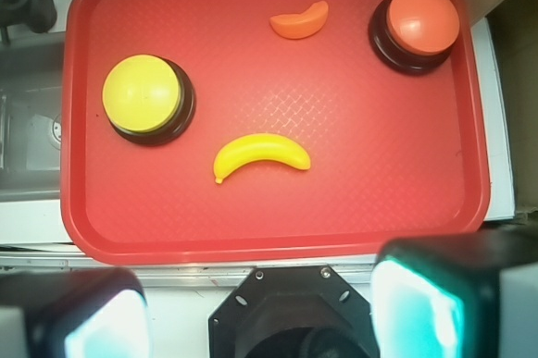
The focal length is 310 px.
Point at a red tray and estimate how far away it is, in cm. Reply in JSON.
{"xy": [392, 202], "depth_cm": 29.8}
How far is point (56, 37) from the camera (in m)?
0.316
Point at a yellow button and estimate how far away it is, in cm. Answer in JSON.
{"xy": [143, 93], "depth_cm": 27.5}
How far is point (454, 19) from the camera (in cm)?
28.3
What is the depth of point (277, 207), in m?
0.297
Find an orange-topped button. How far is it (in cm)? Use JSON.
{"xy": [422, 23], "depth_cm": 28.1}
